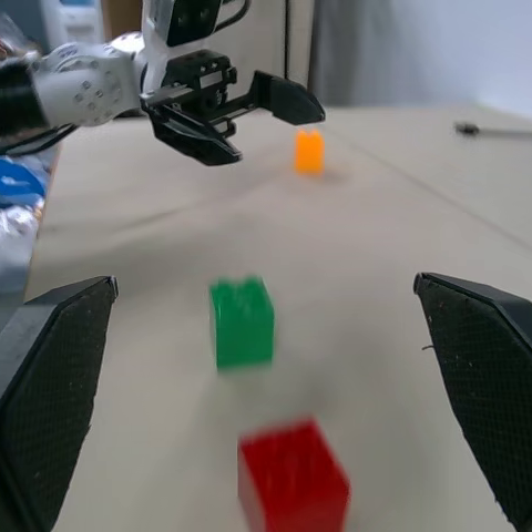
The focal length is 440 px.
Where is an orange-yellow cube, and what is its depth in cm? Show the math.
Pixel: (310, 150)
Opposite edges: (294, 152), (324, 152)
Span in pixels = 324 - 294 = 30 px
Actual span: about 3.5 cm
Depth = focal length * actual span / span in pixels = 440 * 3.5 / 30 = 51.3 cm
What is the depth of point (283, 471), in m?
0.151
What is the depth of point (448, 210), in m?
0.437
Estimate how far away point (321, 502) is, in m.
0.144
